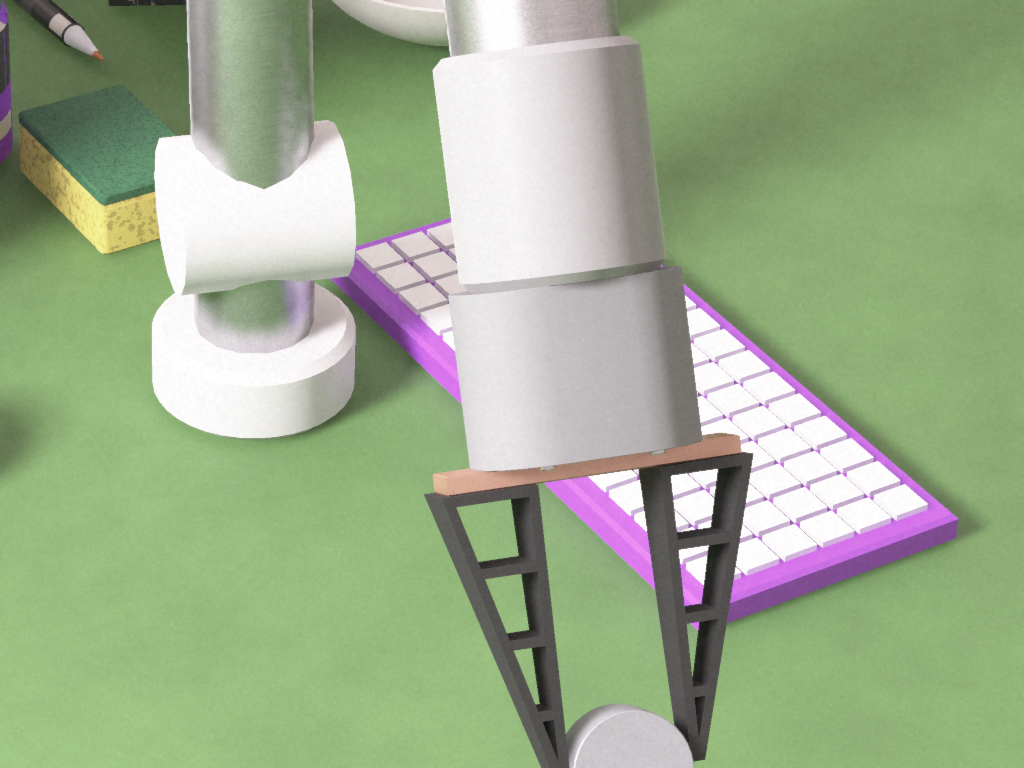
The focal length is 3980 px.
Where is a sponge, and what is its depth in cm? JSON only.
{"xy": [97, 164], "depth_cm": 182.3}
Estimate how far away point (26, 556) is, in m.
1.634
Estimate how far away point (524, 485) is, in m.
1.187
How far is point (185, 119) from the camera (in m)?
1.923
